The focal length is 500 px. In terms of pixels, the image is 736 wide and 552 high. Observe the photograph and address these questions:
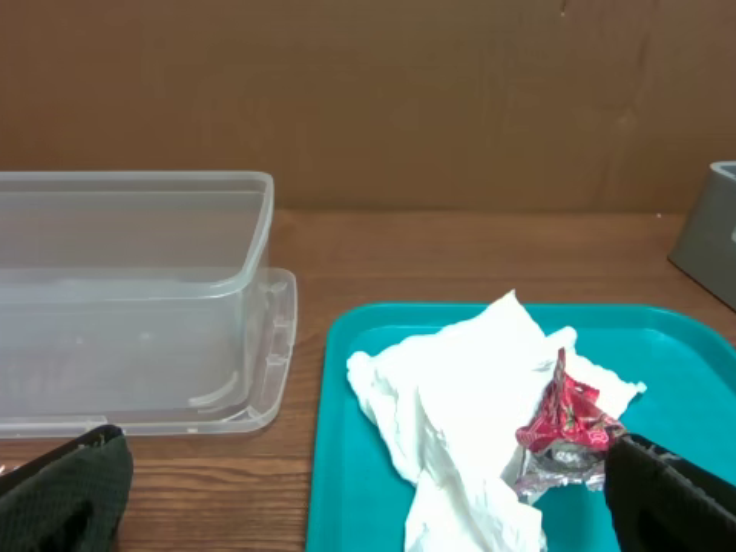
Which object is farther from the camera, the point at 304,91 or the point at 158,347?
the point at 304,91

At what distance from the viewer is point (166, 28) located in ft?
1.66

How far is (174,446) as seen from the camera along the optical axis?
0.965 ft

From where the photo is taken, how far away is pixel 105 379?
0.949 feet

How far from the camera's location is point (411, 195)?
23.98 inches

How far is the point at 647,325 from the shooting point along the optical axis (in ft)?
1.31

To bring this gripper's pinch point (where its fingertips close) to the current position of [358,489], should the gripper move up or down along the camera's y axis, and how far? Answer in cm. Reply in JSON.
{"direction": "down", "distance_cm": 8.3}

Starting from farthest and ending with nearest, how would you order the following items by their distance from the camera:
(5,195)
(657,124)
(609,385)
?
(657,124), (5,195), (609,385)

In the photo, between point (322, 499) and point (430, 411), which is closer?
point (322, 499)

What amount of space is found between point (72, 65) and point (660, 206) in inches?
27.72

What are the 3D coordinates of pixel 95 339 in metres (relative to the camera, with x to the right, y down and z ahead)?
(-0.147, 0.034, 0.270)

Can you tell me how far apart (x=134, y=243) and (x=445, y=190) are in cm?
35.4

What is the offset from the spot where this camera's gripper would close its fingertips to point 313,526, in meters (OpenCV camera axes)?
(-0.026, 0.087, 0.145)

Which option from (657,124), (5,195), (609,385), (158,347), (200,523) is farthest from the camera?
(657,124)

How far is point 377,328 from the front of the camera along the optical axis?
39.3 centimetres

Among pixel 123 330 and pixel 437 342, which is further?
pixel 437 342

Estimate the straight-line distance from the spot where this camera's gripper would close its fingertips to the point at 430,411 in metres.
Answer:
0.20

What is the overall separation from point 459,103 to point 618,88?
0.18m

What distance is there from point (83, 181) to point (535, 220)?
1.553 feet

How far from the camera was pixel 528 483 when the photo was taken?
0.23 m

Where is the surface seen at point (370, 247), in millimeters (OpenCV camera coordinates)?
(3, -30, 523)

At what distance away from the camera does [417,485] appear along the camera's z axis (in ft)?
0.86

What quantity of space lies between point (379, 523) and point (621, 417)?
17.7 cm

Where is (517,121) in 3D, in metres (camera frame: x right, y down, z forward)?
(0.171, -0.176, 0.566)

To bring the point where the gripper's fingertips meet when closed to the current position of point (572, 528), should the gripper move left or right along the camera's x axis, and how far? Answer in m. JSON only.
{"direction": "right", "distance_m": 0.107}

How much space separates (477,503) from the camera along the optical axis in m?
0.23

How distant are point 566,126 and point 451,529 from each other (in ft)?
1.58
